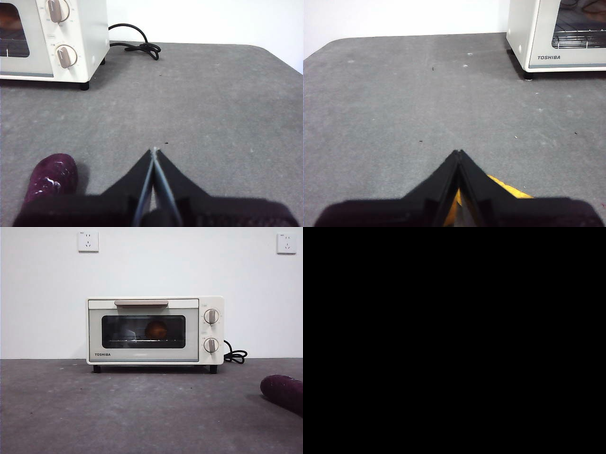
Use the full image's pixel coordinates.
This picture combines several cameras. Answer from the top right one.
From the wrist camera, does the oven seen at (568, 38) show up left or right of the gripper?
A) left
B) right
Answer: B
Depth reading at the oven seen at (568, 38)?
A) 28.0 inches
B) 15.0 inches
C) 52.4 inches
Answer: B
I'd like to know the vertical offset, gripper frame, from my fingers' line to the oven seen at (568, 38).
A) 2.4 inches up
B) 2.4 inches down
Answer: A
